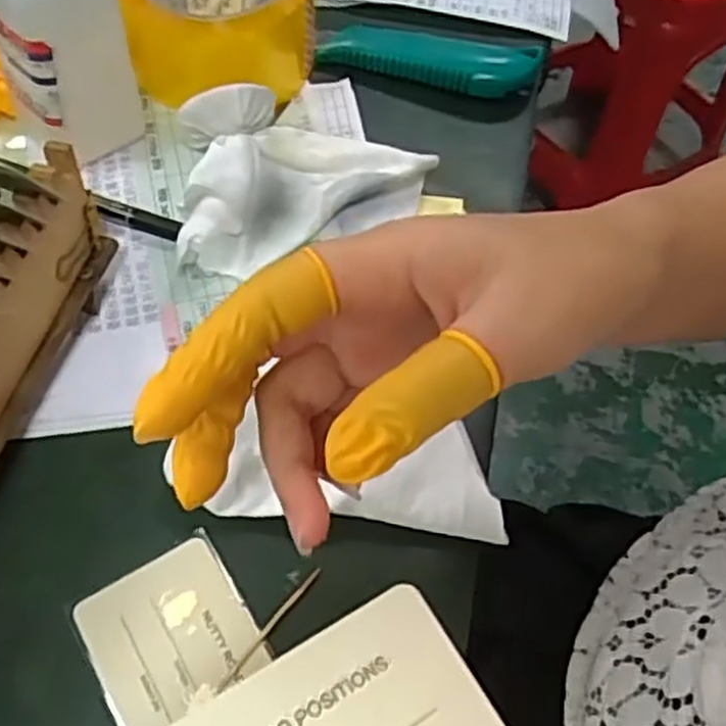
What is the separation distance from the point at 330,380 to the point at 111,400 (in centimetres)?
13.6

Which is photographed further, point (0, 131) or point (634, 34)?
point (634, 34)

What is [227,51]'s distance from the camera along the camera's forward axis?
0.411 metres

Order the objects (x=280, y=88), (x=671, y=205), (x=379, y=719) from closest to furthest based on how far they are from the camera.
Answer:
(x=379, y=719) → (x=671, y=205) → (x=280, y=88)

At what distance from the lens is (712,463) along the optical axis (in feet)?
3.929

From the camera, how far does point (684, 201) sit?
0.275 metres

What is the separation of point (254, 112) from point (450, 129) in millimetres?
118

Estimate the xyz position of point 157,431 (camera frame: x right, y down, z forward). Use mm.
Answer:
(-52, 17, 199)

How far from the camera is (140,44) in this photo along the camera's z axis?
41.8 cm

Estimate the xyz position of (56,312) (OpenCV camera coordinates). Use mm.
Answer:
(-133, -22, 335)

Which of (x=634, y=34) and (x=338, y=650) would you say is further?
(x=634, y=34)

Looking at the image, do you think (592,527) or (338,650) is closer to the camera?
(338,650)

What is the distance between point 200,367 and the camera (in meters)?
0.199

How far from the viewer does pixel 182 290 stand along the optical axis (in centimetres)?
37.8

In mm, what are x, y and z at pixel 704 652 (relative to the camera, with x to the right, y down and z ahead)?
(152, 129, 359)

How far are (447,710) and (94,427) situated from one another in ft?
0.678

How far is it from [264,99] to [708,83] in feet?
4.815

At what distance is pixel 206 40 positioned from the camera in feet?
1.331

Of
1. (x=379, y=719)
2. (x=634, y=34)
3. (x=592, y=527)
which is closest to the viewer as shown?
(x=379, y=719)

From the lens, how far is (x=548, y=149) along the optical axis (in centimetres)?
124.4

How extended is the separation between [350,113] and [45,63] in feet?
0.557

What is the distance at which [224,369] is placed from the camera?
201 mm

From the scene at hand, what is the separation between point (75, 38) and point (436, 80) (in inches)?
8.15
